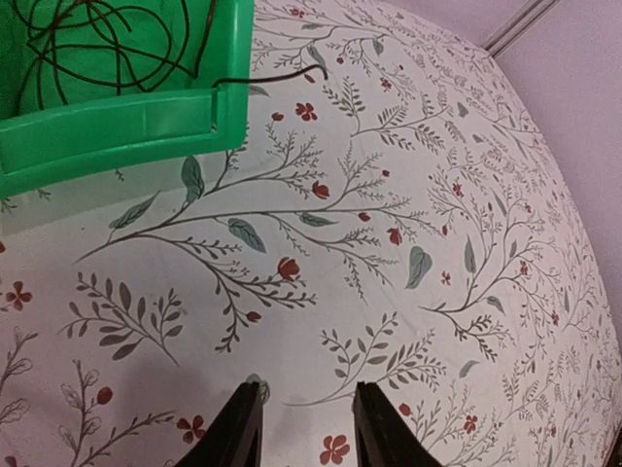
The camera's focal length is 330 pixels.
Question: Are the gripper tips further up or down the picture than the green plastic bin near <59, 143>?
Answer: down

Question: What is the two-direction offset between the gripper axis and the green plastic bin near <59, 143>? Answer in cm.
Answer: 9.3 centimetres left, then 7.4 centimetres up

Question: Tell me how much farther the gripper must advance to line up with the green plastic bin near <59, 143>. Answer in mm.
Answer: 38 millimetres

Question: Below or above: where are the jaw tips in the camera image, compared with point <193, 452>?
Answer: above

